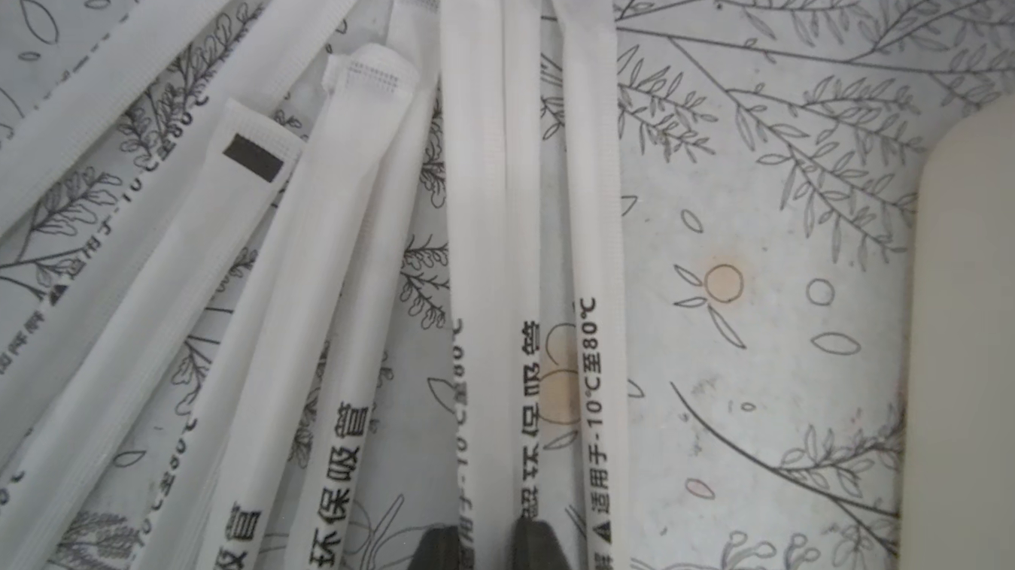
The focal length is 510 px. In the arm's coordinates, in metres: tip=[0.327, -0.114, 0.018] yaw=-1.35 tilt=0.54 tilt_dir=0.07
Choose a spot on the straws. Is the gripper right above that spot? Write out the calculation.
Straws: at (596, 241)
Going straight down, the gripper lands at: (477, 544)
Offset right in the image ~ 0.024 m
Offset up in the image ~ 0.054 m
Image right, in the arm's axes = (cos(yaw), sin(yaw)) = (cos(-1.35), sin(-1.35)) = (0.219, -0.976)
Image up, in the arm's axes = (-sin(yaw), cos(yaw)) = (0.976, 0.219)
Move = offset right * image right + offset up * image up = 0.024 * (0.219, -0.976) + 0.054 * (0.976, 0.219) = (0.058, -0.012) m
Target = tip + move = (0.327, -0.114) + (0.058, -0.012) = (0.385, -0.126) m
Distance to move = sqrt(0.058**2 + (-0.012)**2) = 0.059 m
Lined up (within 0.02 m)? 0.059 >= 0.02, so no
